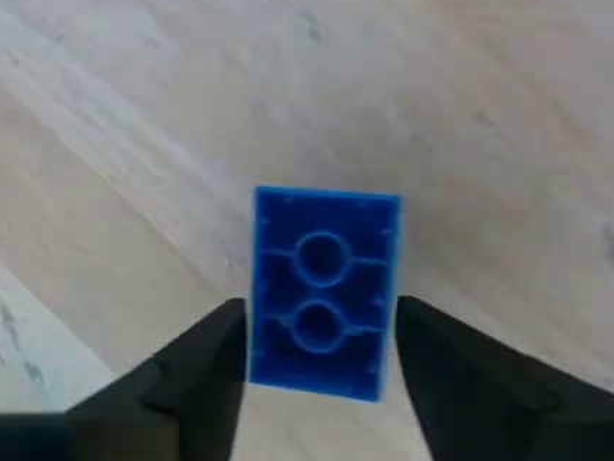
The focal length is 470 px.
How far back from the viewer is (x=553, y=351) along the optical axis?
12.1 centimetres

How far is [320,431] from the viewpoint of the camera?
135 millimetres

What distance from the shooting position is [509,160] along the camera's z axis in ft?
0.379

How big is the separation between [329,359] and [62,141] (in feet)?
0.330

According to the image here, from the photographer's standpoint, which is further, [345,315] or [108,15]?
[108,15]

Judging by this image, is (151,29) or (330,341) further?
(151,29)

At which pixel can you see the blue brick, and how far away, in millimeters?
(322, 290), 101 millimeters

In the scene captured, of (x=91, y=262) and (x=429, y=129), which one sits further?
(x=91, y=262)

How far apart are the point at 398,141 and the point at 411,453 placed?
0.282ft

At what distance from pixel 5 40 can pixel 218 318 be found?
0.111 metres

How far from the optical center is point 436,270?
12.3cm

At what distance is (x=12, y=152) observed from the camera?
137 millimetres

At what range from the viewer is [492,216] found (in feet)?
0.388

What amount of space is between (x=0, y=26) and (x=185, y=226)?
0.082 metres

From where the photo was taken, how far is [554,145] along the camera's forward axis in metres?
0.113

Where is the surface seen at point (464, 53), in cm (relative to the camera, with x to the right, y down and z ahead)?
(3.7, -4.2, 11.3)

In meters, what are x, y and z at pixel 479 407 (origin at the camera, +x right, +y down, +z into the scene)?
(0.025, 0.026, 0.069)

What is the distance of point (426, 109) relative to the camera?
0.117m
